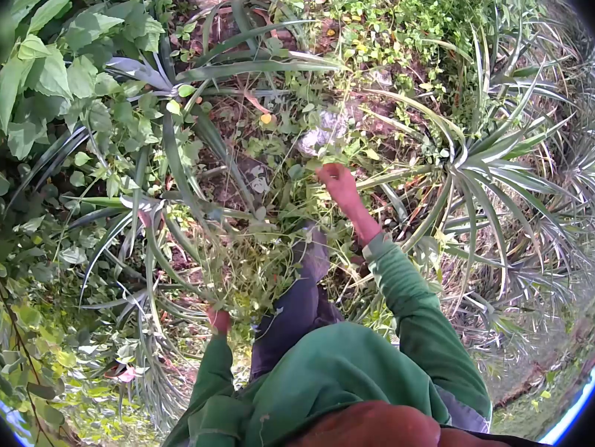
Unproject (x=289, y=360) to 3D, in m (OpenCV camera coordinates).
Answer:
(-0.007, 0.158, 0.228)

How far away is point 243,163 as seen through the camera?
0.870 meters

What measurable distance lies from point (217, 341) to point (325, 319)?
12.78 inches

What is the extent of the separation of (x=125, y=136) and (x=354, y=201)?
26.20 inches

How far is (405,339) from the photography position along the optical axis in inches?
12.18

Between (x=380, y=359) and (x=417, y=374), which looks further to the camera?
(x=380, y=359)

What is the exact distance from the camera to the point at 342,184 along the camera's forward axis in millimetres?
492

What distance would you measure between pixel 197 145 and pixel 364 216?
21.08 inches

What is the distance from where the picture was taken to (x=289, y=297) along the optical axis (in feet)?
1.864

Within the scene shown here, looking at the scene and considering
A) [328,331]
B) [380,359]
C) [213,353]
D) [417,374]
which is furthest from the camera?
[213,353]

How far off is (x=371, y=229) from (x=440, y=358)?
29.6cm

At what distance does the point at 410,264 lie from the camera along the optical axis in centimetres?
40.3

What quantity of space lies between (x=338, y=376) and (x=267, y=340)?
1.163ft

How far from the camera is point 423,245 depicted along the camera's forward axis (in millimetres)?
833

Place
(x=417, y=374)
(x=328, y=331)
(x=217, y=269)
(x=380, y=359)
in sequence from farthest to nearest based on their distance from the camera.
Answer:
(x=217, y=269)
(x=328, y=331)
(x=380, y=359)
(x=417, y=374)

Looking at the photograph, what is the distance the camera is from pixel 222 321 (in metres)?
0.564

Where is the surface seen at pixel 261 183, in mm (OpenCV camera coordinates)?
(-107, -118, 670)

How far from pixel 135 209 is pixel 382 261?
0.681 m

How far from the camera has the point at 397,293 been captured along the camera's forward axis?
401 mm

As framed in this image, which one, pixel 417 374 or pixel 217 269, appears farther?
pixel 217 269

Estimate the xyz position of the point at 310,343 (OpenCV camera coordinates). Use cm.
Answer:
(1.8, 15.3, 26.4)

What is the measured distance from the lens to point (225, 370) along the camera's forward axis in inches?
18.76
